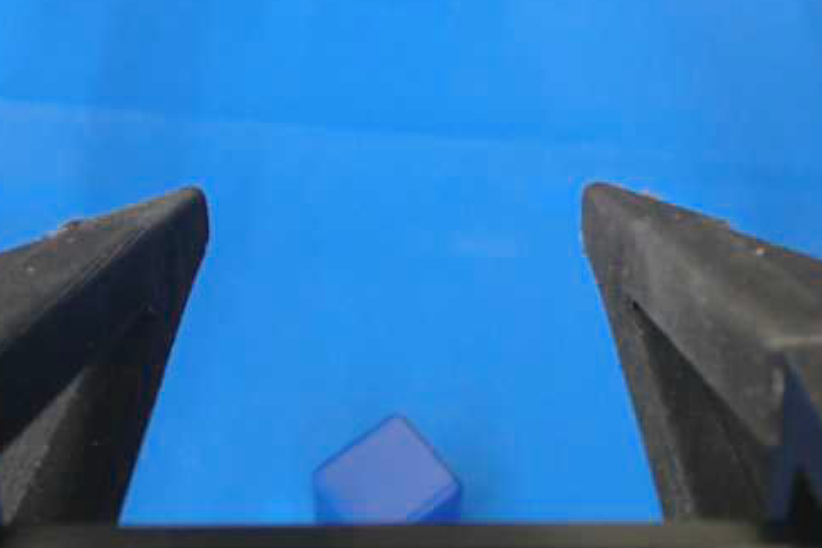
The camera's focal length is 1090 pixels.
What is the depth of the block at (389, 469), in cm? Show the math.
Actual size ~ 4.4 cm
Edge pixels: (316, 469), (449, 469)
Apparent size = 449 - 316 = 133 px
Distance from the camera = focal length * actual size / apparent size = 1090 * 4.4 / 133 = 36.1 cm
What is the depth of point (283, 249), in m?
0.486
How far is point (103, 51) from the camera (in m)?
0.562
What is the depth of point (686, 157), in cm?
53.4
